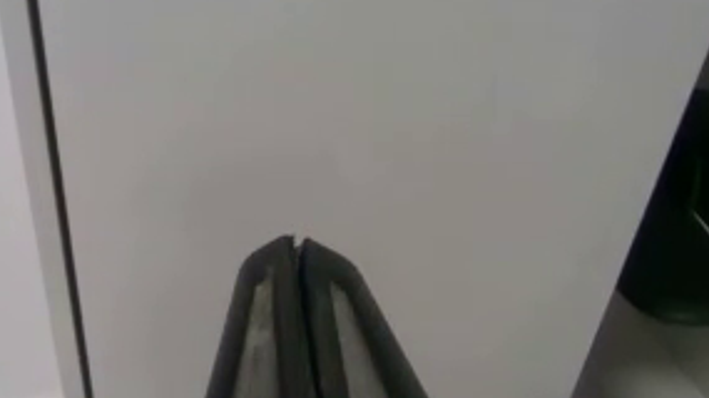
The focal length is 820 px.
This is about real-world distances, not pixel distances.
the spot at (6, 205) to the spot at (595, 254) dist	48 cm
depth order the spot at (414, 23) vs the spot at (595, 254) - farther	The spot at (595, 254)
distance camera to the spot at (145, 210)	33 cm
